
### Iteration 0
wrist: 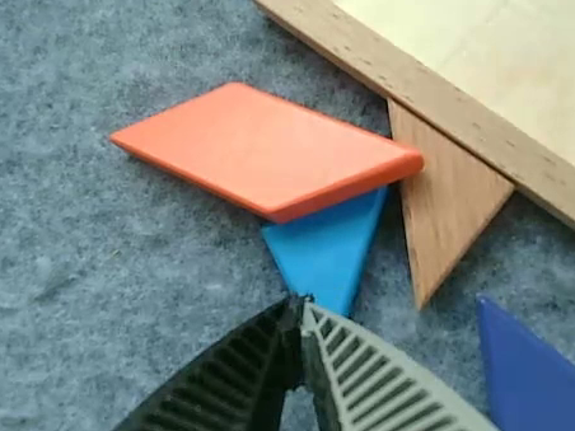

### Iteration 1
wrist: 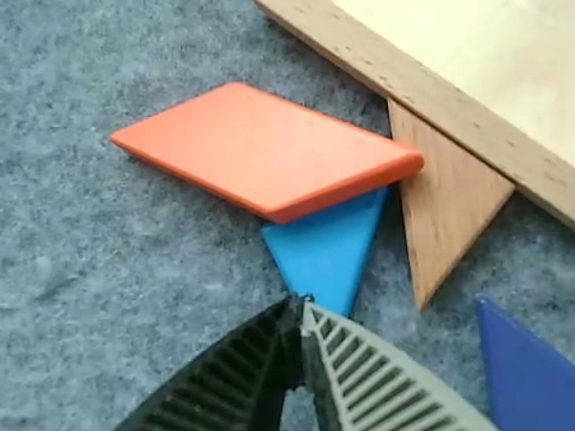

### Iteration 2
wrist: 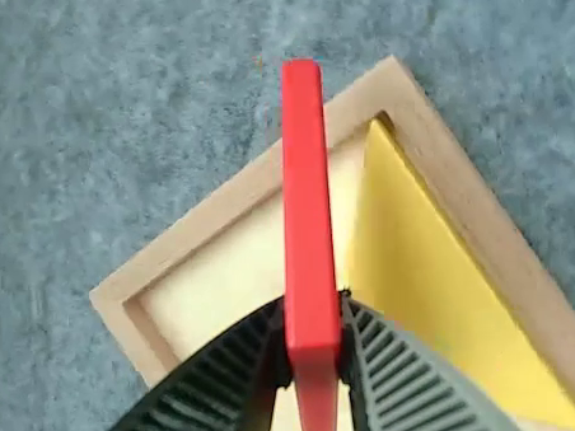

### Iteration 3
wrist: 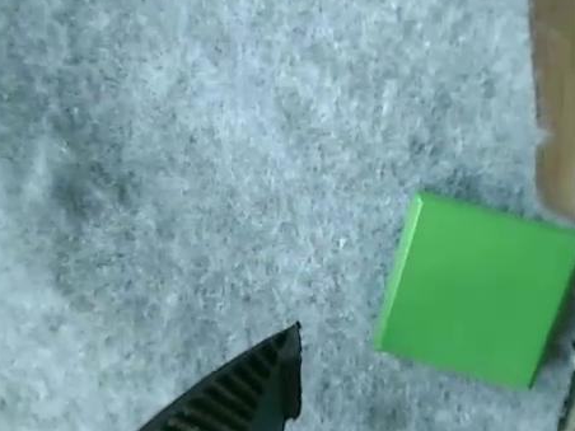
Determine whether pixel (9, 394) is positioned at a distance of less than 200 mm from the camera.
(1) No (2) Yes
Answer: 2
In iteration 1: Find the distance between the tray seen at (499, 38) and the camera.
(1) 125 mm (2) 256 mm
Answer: 1
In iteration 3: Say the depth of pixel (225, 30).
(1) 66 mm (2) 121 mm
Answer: 2
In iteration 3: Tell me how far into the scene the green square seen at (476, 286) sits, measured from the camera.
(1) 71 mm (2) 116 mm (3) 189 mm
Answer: 2
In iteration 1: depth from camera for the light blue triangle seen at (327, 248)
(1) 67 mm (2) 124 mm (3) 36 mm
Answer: 2
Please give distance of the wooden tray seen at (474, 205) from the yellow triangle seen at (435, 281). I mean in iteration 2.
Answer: 21 mm
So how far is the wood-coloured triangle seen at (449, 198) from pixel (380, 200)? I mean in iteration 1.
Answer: 15 mm
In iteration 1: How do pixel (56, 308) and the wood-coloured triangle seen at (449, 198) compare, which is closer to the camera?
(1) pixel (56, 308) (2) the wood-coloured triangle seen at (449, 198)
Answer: 2
